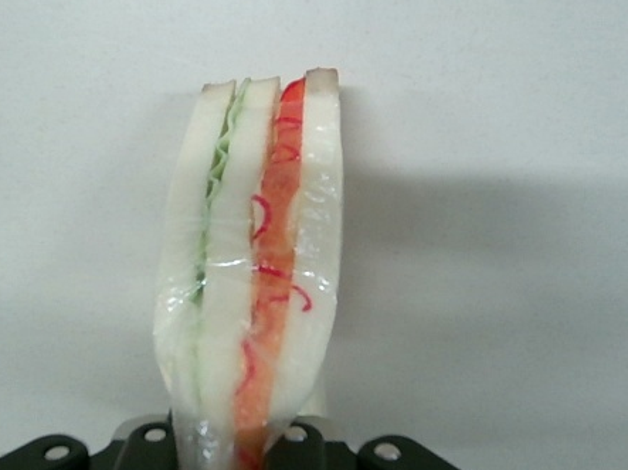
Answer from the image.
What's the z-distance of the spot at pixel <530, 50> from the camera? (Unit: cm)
The camera is 20.5 cm from the spot at pixel <530, 50>.

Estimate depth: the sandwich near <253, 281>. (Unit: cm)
12.8 cm, roughly.

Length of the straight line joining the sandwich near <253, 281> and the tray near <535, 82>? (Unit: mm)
Looks like 143 mm.

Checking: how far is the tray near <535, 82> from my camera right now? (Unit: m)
0.208 m, roughly.

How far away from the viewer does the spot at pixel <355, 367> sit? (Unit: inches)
I'd say 9.5 in.

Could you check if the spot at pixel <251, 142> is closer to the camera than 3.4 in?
No

